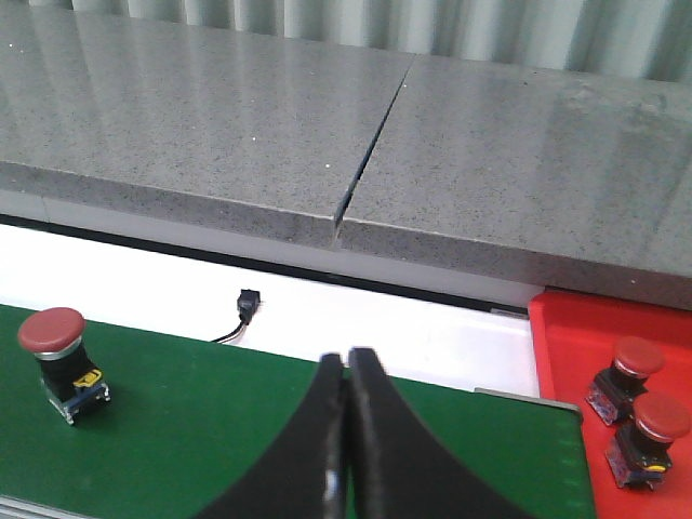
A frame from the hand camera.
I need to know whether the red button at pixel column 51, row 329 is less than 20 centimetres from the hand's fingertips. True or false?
false
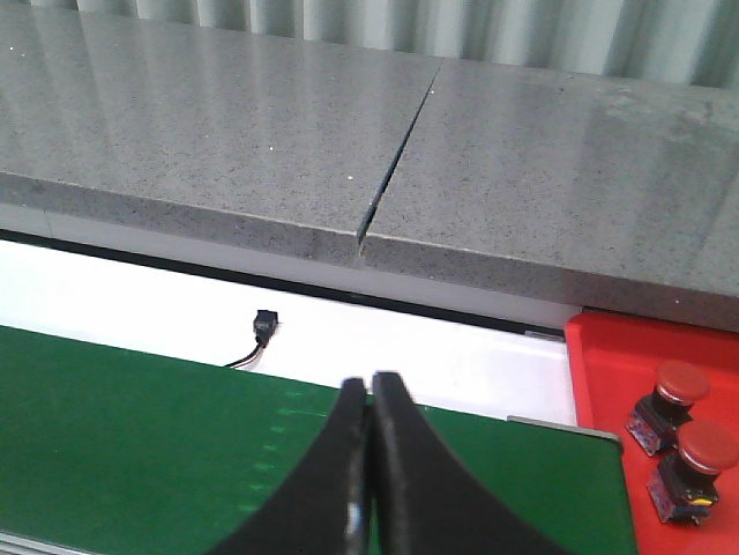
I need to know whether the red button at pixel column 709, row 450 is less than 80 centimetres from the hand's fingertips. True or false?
true
